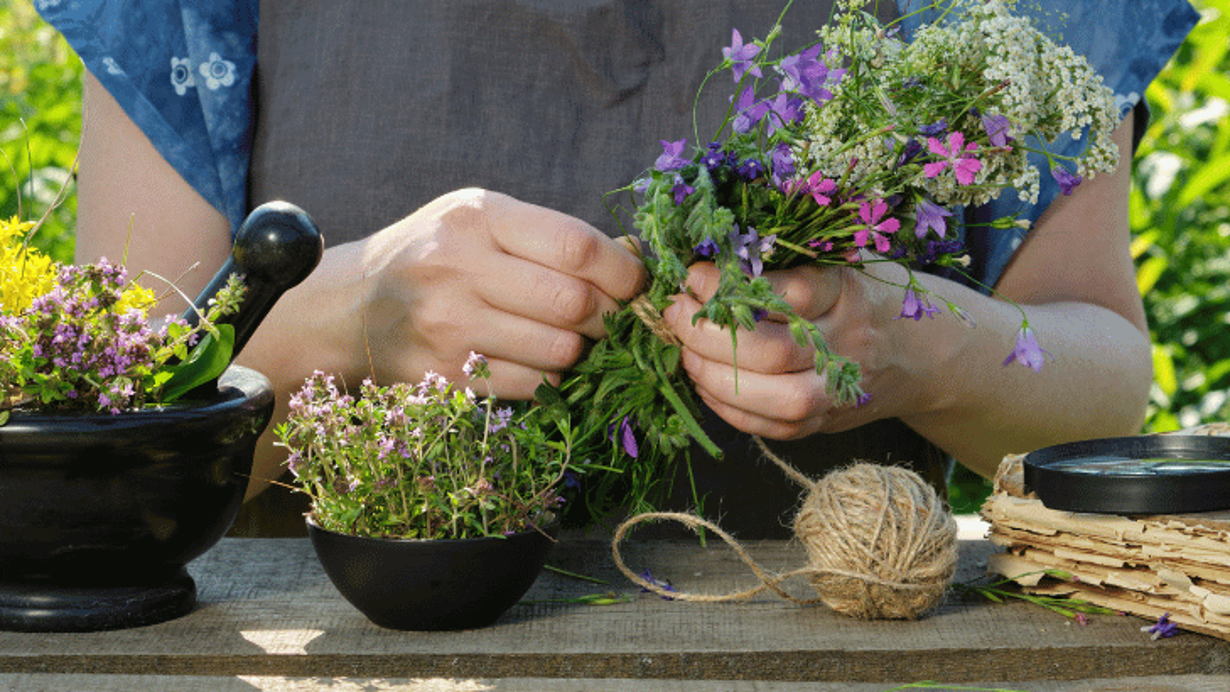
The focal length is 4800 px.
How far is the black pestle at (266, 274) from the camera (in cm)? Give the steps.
Endpoints: (311, 217), (219, 320)
Physical size ~ 5.5 cm
Size in the image = sqrt((311 - 219)**2 + (320 - 217)**2) = 138 px
Distance = focal length * physical size / size in the image = 4800 * 5.5 / 138 = 191.3 cm
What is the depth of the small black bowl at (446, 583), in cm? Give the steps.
Endpoints: (309, 536), (554, 543)
Physical size ~ 9.7 cm
Size in the image = sqrt((554 - 309)**2 + (543 - 536)**2) = 245 px
Distance = focal length * physical size / size in the image = 4800 * 9.7 / 245 = 190.0 cm
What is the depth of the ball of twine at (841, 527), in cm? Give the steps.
Endpoints: (616, 529), (956, 563)
Physical size ~ 13.8 cm
Size in the image = sqrt((956 - 616)**2 + (563 - 529)**2) = 342 px
Distance = focal length * physical size / size in the image = 4800 * 13.8 / 342 = 193.7 cm
